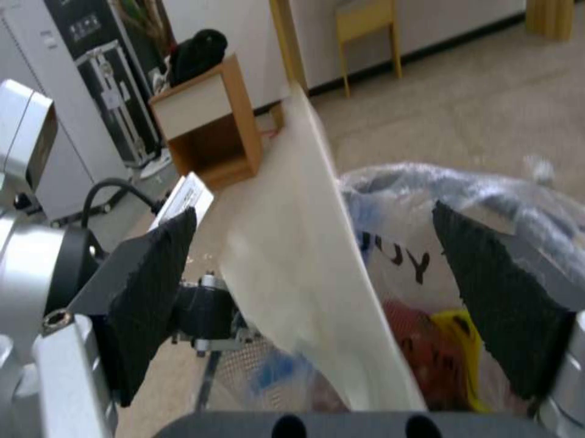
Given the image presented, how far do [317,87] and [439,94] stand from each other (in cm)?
93.0

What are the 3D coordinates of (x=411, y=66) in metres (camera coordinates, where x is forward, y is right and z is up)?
(1.899, 0.759, 0.739)

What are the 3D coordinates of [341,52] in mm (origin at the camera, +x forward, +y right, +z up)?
(1785, 294, 754)

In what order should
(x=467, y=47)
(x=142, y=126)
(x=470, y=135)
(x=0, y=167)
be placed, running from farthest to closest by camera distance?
(x=142, y=126)
(x=467, y=47)
(x=470, y=135)
(x=0, y=167)

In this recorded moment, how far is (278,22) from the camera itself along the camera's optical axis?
163.6 centimetres

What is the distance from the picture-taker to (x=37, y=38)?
156.8 cm

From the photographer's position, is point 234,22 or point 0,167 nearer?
point 0,167

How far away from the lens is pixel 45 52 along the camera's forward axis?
1591 mm

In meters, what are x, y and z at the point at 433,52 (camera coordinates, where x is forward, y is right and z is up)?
(1.912, 0.911, 0.810)

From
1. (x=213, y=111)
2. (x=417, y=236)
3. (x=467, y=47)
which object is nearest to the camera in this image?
(x=417, y=236)

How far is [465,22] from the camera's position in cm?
181.3

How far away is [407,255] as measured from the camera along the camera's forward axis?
0.745 ft

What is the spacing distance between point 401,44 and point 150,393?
199.3cm

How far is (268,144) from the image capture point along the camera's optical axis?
5.828 ft

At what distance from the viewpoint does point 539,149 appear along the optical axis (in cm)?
91.5

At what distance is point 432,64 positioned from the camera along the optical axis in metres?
1.773

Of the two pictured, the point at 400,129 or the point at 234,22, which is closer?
the point at 400,129

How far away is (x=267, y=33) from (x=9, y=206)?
207.3 centimetres

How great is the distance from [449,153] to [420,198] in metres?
0.998

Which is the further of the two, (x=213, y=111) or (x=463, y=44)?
(x=463, y=44)

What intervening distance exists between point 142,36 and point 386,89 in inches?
72.19

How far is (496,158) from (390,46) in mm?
1169

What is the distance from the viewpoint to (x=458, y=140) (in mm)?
1107
